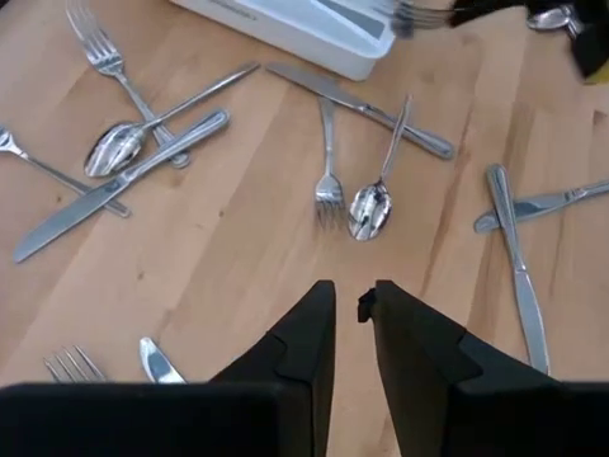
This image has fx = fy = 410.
Along the gripper's pointing direction, how far is the fingertip plane from the knife near (88, 203)?
Answer:
roughly 238mm
Find the left/right offset of the spoon near (369, 210) relative to the tips of the gripper.
Answer:
right: 39mm
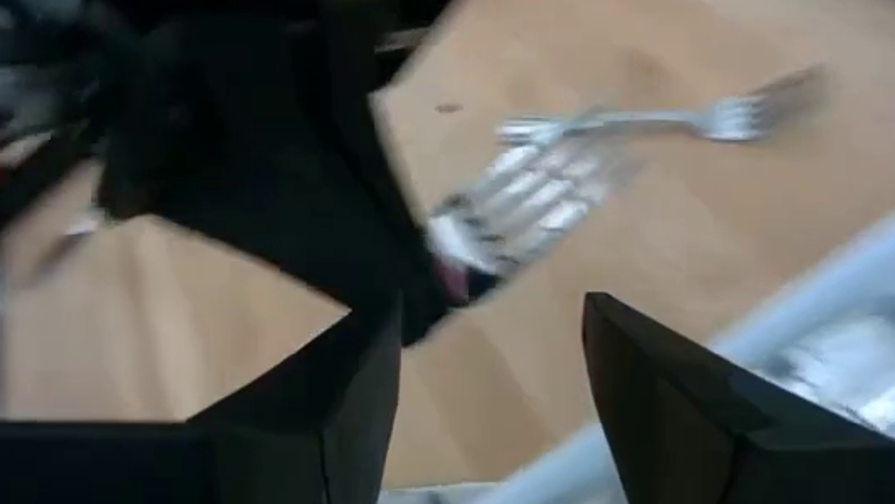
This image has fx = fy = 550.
Along the gripper's pointing direction, how far is the fingertip plane from the utensil near (739, 120)?
Answer:
roughly 211mm
Find the left/right offset of the utensil near (739, 120) relative to the tips of the gripper.
Answer:
right: 156mm
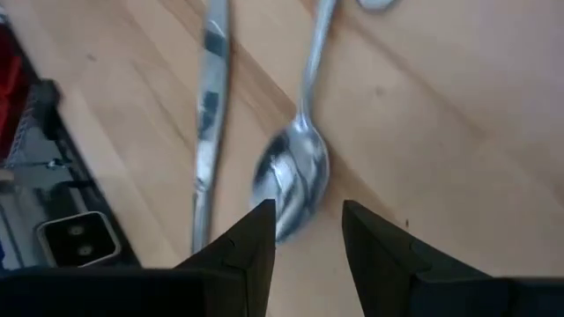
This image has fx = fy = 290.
Along the gripper's pointing direction, how far is the fingertip plane from the spoon near (291, 180)?
Answer:
roughly 23mm
Find the left/right offset of the spoon near (291, 180) relative to the tips of the gripper.
Answer:
left: 6mm
